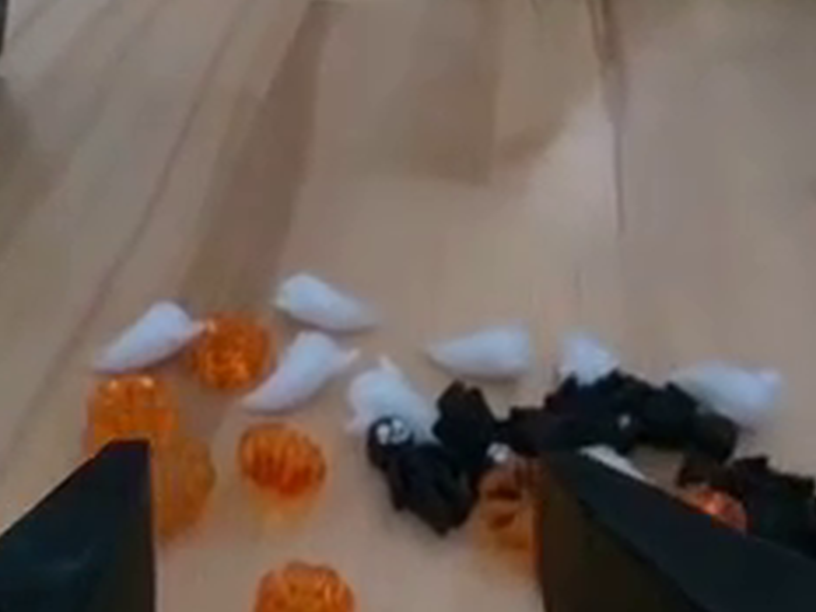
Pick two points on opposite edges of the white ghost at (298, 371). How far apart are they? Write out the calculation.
Physical span: about 3.0 cm
Opposite edges: (252, 409), (333, 343)
Apparent span = sqrt((333 - 252)^2 + (409 - 343)^2) = 104 px
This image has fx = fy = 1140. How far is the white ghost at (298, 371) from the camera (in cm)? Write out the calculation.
Distance from the camera = focal length * physical span / apparent span = 1140 * 3.0 / 104 = 32.9 cm
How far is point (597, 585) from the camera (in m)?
0.092
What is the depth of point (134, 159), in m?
0.410
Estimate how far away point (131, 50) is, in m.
0.477
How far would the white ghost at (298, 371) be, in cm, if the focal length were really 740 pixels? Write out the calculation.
Distance from the camera = focal length * physical span / apparent span = 740 * 3.0 / 104 = 21.3 cm
